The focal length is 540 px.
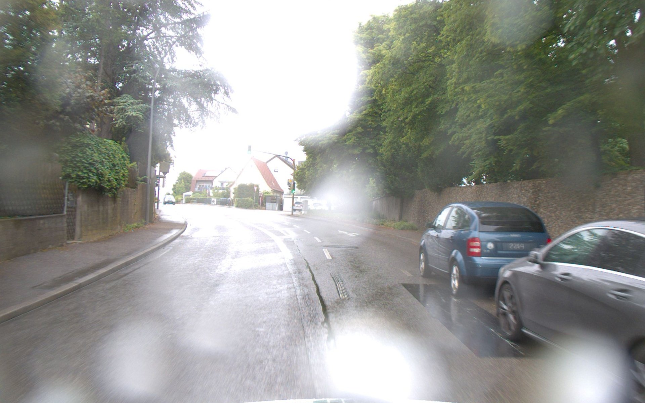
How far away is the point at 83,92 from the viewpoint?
53.3 feet

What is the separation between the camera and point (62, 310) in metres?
7.54

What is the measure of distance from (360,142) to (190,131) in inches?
485

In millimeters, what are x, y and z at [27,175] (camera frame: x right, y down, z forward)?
(-6817, -499, 12295)

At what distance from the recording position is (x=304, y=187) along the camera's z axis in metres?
63.2

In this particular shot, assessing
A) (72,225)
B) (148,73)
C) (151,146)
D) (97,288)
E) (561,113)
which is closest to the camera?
(97,288)

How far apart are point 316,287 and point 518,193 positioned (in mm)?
9897

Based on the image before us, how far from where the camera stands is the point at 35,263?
11.2 meters

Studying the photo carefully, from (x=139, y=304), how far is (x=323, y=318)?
9.59 ft

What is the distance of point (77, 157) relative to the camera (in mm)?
15648

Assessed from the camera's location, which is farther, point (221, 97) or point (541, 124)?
point (221, 97)

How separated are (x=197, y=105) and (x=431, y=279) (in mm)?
22097

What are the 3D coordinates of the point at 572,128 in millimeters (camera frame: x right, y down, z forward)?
(6240, -1703, 13847)

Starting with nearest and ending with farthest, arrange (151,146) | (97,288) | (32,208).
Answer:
(97,288) → (32,208) → (151,146)

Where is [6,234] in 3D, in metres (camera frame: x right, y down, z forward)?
(-6.55, 0.70, 11.06)

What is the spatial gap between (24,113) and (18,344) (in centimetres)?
672

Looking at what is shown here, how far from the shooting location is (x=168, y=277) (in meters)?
10.7

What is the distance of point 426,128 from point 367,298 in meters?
17.1

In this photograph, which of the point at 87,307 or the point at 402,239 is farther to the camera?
the point at 402,239

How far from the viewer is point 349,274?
11.3 meters

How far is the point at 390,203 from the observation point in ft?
135

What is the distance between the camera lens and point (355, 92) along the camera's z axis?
36.8 m

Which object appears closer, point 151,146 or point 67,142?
point 67,142
